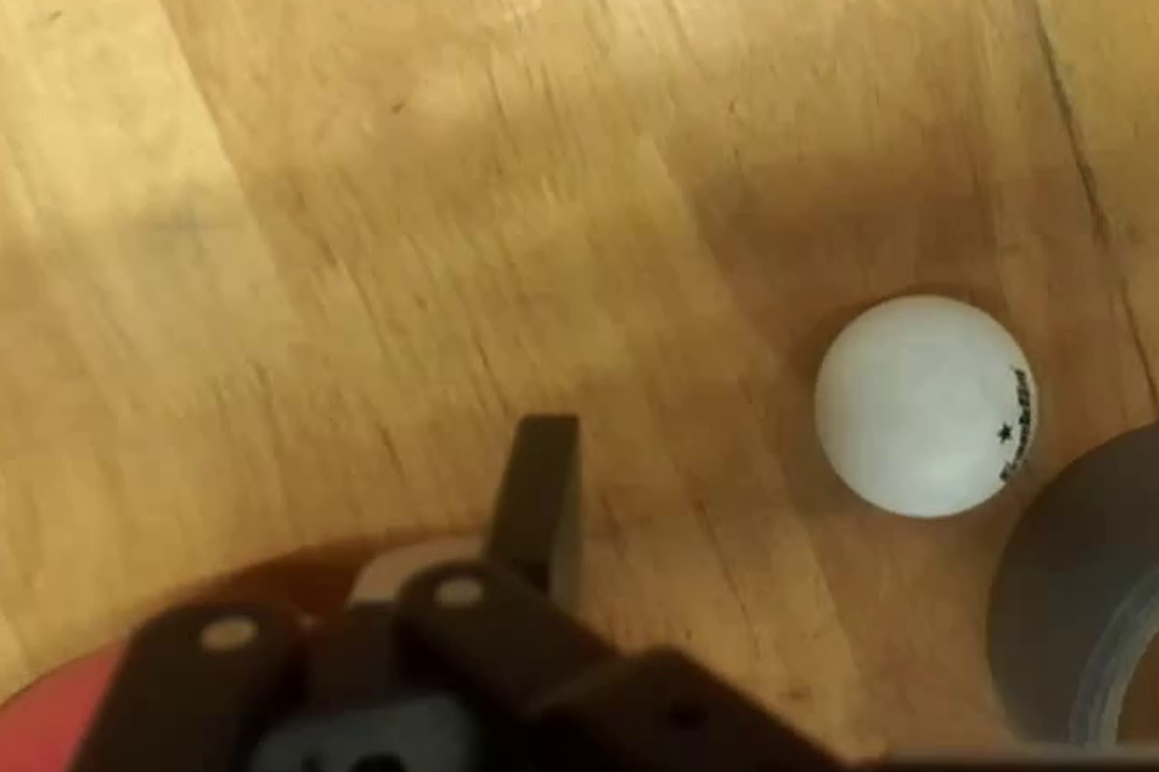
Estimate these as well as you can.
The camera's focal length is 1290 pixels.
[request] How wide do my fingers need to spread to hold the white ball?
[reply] Around 3.9cm
